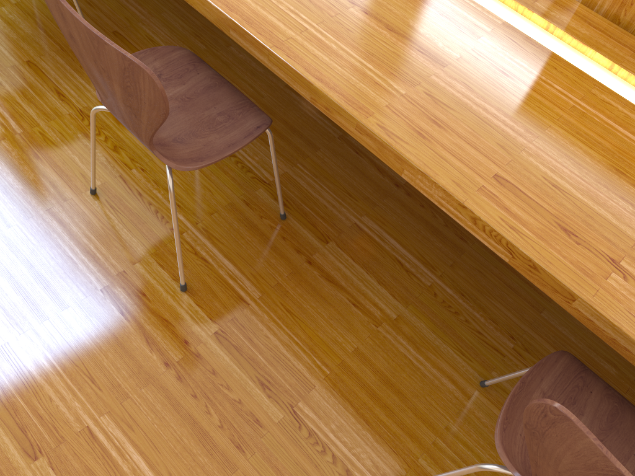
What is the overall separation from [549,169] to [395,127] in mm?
296

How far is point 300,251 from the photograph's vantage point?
5.13 ft

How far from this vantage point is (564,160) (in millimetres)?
1041

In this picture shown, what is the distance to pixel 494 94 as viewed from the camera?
3.67 ft

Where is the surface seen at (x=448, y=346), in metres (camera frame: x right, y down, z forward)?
(0.35, 0.29, 1.46)

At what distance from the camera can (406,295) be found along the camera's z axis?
1533 mm

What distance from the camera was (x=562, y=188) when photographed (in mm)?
1000

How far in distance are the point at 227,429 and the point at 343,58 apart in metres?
0.86

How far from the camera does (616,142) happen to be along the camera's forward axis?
1.09 metres

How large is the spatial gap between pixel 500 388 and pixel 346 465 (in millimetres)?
455

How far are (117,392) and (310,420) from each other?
46cm

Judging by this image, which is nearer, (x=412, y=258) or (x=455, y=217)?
(x=455, y=217)

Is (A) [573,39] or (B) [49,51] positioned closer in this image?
(A) [573,39]

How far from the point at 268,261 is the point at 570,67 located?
882mm

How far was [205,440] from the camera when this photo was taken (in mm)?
1248

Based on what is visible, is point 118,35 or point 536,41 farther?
point 118,35

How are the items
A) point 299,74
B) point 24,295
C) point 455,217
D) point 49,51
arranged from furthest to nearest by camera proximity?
point 49,51, point 24,295, point 299,74, point 455,217

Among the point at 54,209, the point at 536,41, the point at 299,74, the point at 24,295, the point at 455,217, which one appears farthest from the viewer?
the point at 54,209

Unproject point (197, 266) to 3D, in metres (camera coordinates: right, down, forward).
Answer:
(-0.32, 0.08, 1.49)

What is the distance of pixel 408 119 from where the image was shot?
104cm

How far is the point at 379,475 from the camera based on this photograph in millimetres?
1259

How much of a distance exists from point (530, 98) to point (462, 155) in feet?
0.80

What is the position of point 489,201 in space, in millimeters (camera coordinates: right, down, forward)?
(300, -63, 957)
